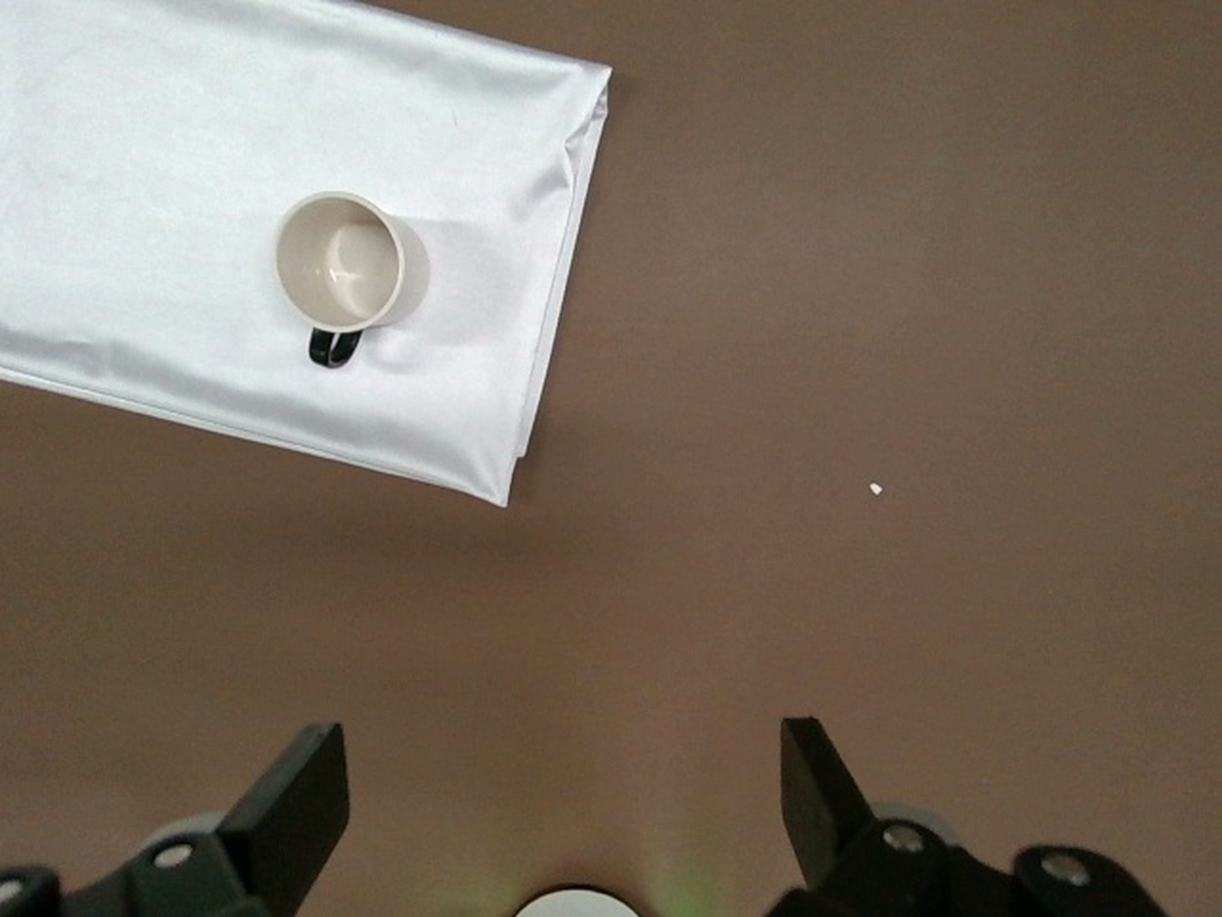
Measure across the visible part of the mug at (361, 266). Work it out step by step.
Real size ~ 10.8 cm
Opposite edges: (287, 296), (422, 242)
Size in the image = sqrt((422 - 287)**2 + (296 - 242)**2) = 145 px
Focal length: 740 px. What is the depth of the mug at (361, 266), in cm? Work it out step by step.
Distance = focal length * real size / size in the image = 740 * 10.8 / 145 = 55.1 cm
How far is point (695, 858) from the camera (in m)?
0.68
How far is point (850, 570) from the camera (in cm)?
63.1
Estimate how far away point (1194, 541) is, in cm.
61.8
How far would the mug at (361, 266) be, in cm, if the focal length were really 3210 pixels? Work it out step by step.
Distance = focal length * real size / size in the image = 3210 * 10.8 / 145 = 239.1 cm
